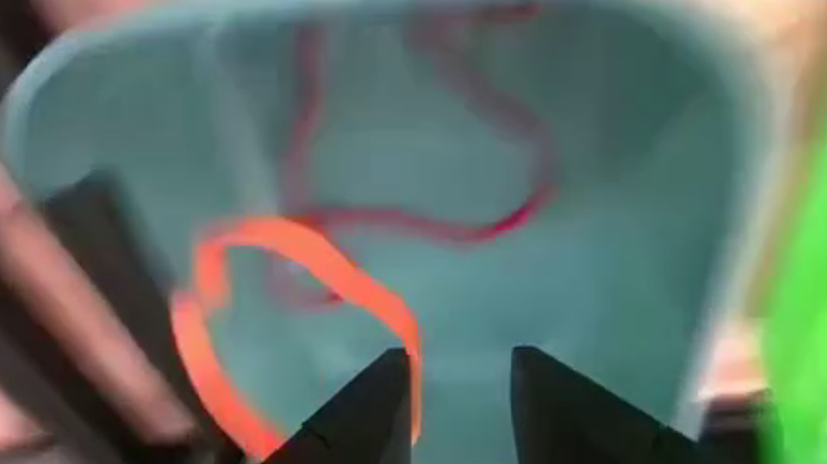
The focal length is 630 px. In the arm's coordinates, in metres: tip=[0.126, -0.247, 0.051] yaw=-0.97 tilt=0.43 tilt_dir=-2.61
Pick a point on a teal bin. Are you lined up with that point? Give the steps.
Teal bin: at (636, 156)
Spot straight below the gripper: (458, 159)
Offset right in the picture ≈ 0.038 m
Offset up in the picture ≈ 0.011 m
Picture right, in the arm's axes = (cos(yaw), sin(yaw)) = (cos(-0.97), sin(-0.97)) = (0.565, -0.825)
Picture up, in the arm's axes = (-sin(yaw), cos(yaw)) = (0.825, 0.565)
Move = offset right * picture right + offset up * picture up = 0.038 * (0.565, -0.825) + 0.011 * (0.825, 0.565) = (0.031, -0.025) m
Target = tip + move = (0.126, -0.247) + (0.031, -0.025) = (0.157, -0.272) m
Distance to move = sqrt(0.031^2 + (-0.025)^2) = 0.040 m
Lined up (within 0.02 m)? 0.040 >= 0.02, so no
